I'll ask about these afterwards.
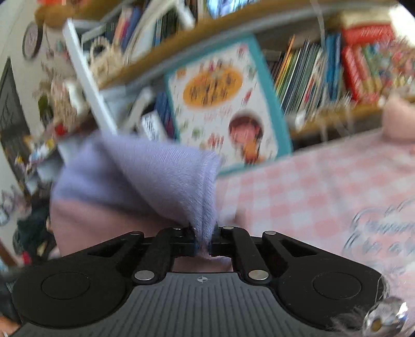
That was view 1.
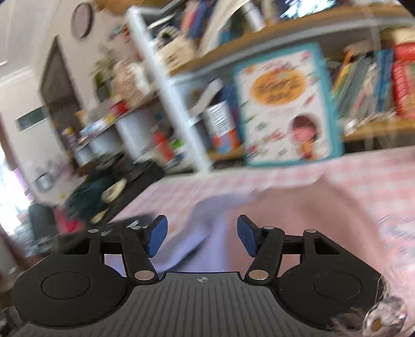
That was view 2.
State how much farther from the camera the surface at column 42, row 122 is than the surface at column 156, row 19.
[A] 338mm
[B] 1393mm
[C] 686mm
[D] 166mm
B
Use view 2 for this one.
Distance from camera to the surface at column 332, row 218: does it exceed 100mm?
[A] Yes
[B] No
A
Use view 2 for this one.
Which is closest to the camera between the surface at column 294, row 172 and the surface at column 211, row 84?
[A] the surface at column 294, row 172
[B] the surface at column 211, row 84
A
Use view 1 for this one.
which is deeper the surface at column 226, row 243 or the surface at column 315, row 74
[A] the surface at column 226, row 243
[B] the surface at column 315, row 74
B
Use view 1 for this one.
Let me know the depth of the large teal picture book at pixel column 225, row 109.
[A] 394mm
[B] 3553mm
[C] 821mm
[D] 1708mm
A
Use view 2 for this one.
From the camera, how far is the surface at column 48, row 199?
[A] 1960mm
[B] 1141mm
A
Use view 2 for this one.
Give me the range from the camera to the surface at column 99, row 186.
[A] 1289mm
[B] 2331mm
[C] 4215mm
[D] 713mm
D
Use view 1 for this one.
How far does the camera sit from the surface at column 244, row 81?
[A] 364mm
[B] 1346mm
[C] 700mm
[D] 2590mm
A
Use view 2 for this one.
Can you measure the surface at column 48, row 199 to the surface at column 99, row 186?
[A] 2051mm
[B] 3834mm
A
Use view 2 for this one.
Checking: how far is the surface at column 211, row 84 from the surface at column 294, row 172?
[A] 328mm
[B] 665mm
A
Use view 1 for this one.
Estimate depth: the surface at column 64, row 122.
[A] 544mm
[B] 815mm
A
